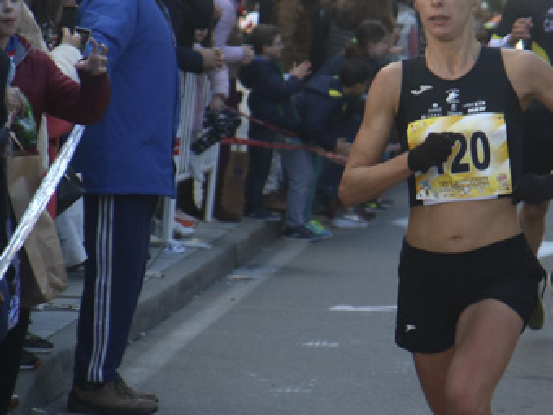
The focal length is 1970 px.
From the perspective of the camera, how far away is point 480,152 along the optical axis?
18.4ft

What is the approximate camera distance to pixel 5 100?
19.7 feet

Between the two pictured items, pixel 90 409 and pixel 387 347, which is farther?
pixel 387 347

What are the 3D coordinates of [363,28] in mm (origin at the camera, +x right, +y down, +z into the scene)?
(672, -1377, 15214)

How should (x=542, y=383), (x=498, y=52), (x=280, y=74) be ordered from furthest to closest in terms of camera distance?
1. (x=280, y=74)
2. (x=542, y=383)
3. (x=498, y=52)

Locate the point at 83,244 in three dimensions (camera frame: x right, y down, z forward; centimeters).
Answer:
(-82, 16, 845)

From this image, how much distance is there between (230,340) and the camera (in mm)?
10349

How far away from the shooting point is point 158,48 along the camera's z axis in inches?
318

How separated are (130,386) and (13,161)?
90.4 inches

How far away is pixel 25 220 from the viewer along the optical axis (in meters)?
6.27

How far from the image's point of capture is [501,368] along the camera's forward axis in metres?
5.56

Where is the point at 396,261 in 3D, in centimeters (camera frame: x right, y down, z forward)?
(83, 37, 1367)

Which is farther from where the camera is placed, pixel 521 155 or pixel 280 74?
pixel 280 74

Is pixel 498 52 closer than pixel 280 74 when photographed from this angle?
Yes

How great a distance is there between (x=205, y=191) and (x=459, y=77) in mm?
9200

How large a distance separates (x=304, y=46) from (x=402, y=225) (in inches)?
70.8

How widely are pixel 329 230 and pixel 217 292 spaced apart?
12.5 feet

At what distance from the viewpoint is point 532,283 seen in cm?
564

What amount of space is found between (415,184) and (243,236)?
8.30 metres

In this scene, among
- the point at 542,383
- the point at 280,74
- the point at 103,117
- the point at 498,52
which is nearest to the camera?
the point at 498,52

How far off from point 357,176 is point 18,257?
4.90 feet

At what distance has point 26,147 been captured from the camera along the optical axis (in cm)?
658

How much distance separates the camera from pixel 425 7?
561 centimetres
